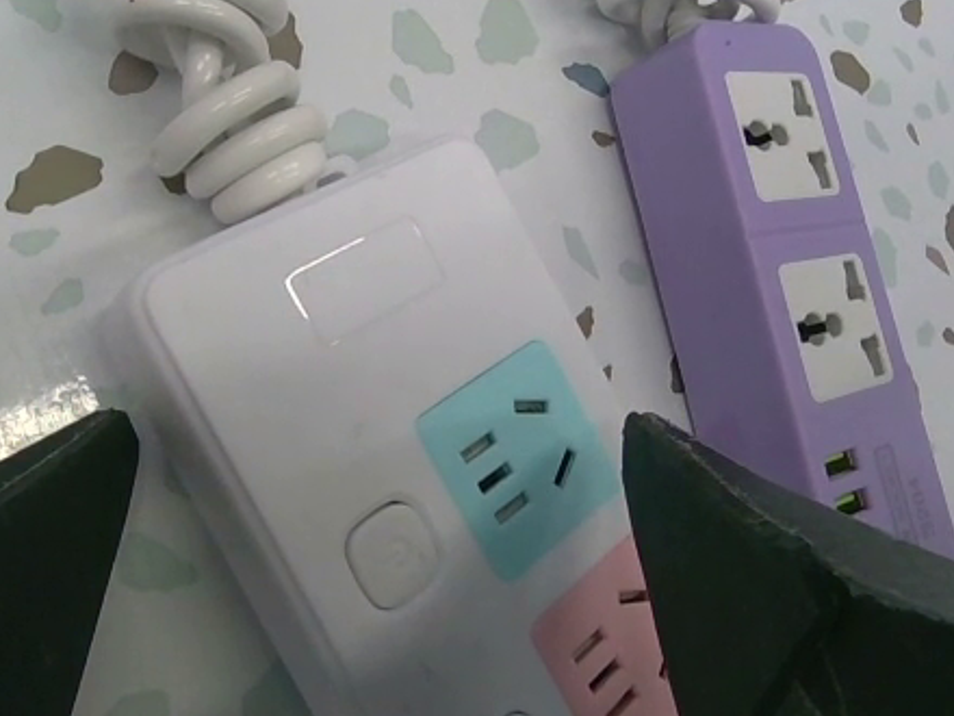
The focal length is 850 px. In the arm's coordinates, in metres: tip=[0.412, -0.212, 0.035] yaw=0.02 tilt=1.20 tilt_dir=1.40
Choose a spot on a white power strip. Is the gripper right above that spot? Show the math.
White power strip: pixel (371, 382)
Where the gripper would land: (374, 430)
Error right in the picture ≈ -0.003 m
Error up in the picture ≈ 0.006 m
Picture right, in the arm's axes = (cos(yaw), sin(yaw)) = (cos(0.02), sin(0.02)) = (1.000, 0.020)
Picture up, in the arm's axes = (-sin(yaw), cos(yaw)) = (-0.020, 1.000)
Move = error right · picture right + error up · picture up = -0.003 · (1.000, 0.020) + 0.006 · (-0.020, 1.000) = (-0.003, 0.006) m
Target = tip + move = (0.412, -0.212) + (-0.003, 0.006) = (0.409, -0.206) m
Length of the move = √((-0.003)² + 0.006²) = 0.007 m
Lined up (within 0.02 m)? 0.007 < 0.02, so yes
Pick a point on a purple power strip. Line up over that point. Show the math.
Purple power strip: pixel (770, 289)
Where the gripper would land: (374, 430)
Error right in the picture ≈ 0.099 m
Error up in the picture ≈ 0.038 m
Picture right, in the arm's axes = (cos(yaw), sin(yaw)) = (cos(0.02), sin(0.02)) = (1.000, 0.020)
Picture up, in the arm's axes = (-sin(yaw), cos(yaw)) = (-0.020, 1.000)
Move = error right · picture right + error up · picture up = 0.099 · (1.000, 0.020) + 0.038 · (-0.020, 1.000) = (0.098, 0.040) m
Target = tip + move = (0.412, -0.212) + (0.098, 0.040) = (0.510, -0.172) m
Length of the move = √(0.098² + 0.040²) = 0.106 m
Lined up already (within 0.02 m)? 0.106 ≥ 0.02, so no
